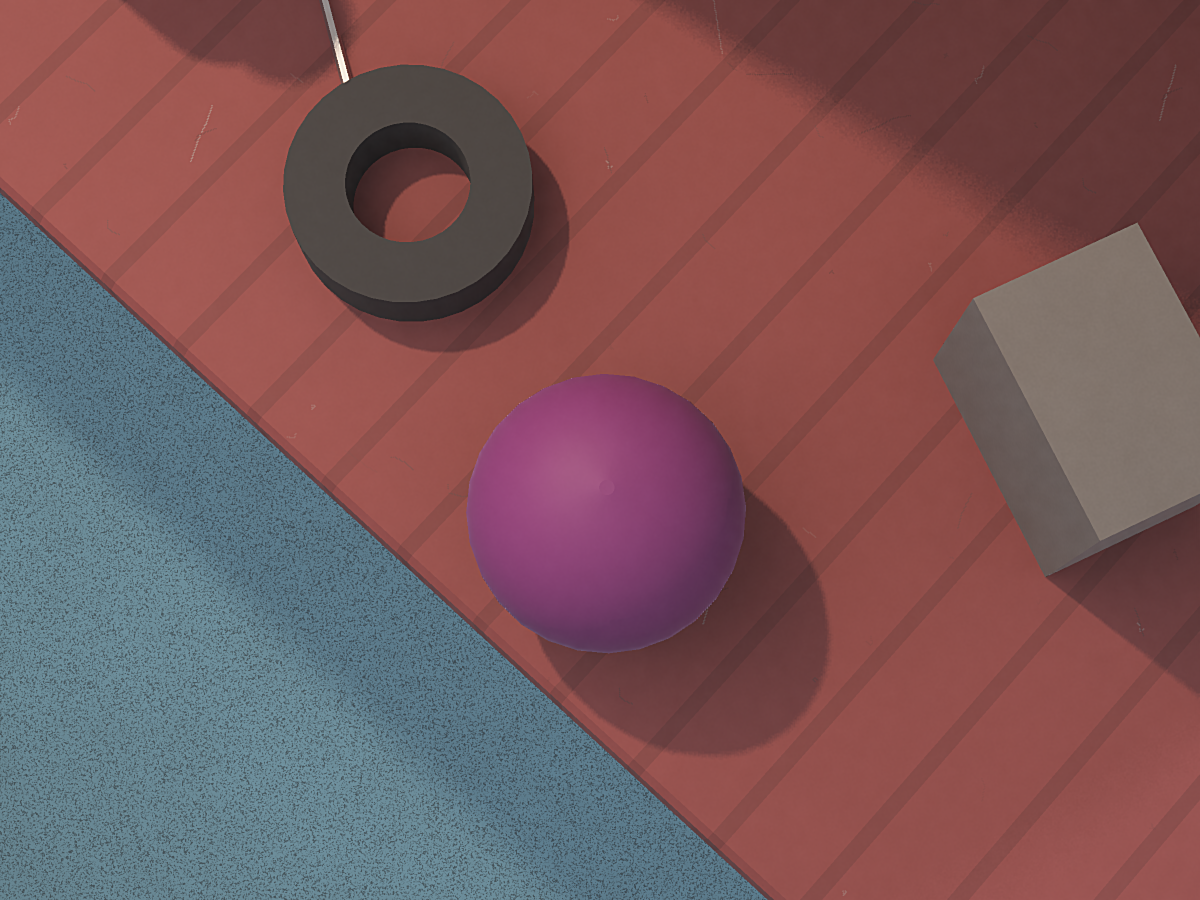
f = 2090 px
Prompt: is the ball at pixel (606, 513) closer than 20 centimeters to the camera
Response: No

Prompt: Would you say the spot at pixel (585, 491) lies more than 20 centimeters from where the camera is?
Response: Yes

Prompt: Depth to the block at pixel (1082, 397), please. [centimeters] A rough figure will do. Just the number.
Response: 48

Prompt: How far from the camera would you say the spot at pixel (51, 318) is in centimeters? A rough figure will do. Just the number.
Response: 144

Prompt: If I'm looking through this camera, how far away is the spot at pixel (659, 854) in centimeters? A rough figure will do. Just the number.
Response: 137

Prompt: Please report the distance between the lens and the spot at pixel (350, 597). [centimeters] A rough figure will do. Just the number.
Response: 141

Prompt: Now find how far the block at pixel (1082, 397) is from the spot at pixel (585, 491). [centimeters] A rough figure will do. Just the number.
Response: 12

